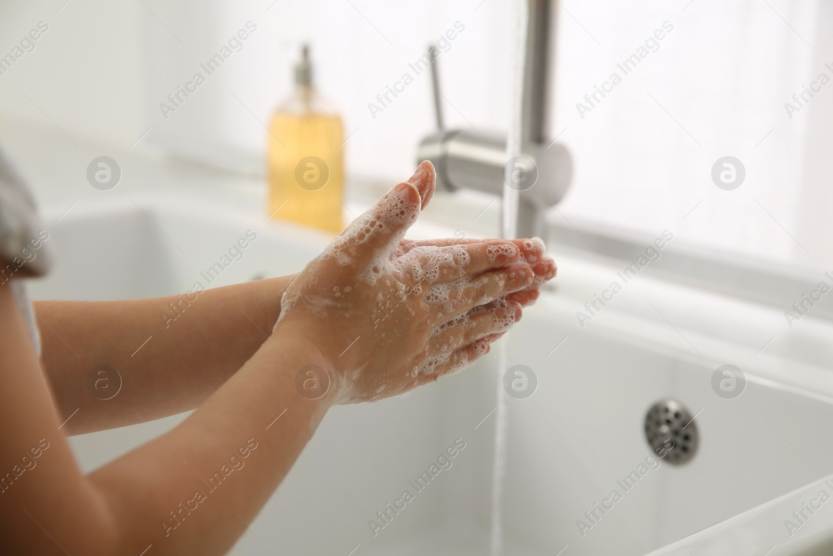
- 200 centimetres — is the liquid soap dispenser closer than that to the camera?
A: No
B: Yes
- B
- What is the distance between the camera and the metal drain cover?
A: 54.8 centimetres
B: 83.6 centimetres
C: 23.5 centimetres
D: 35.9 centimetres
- B
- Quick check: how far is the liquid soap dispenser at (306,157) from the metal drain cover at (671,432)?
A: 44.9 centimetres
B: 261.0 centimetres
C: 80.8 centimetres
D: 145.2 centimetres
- A
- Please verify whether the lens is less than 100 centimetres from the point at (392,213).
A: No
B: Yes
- B
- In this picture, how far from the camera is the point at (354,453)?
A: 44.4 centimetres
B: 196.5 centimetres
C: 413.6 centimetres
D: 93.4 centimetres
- D
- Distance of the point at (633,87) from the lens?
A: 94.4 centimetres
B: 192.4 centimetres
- A
